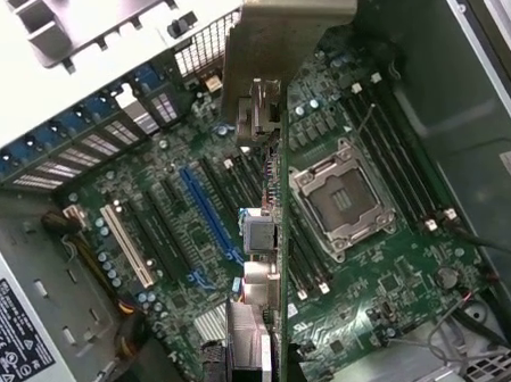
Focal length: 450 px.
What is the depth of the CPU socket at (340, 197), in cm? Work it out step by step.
Real size ≈ 8.4 cm
Edge pixels: (320, 162), (364, 239)
Size in pixels = √((364 - 320)² + (239 - 162)²) = 89 px
Distance from the camera = focal length · real size / size in pixels = 450 · 8.4 / 89 = 42.5 cm
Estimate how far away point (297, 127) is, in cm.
42.3
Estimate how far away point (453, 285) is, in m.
0.427
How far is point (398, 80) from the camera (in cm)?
40.6
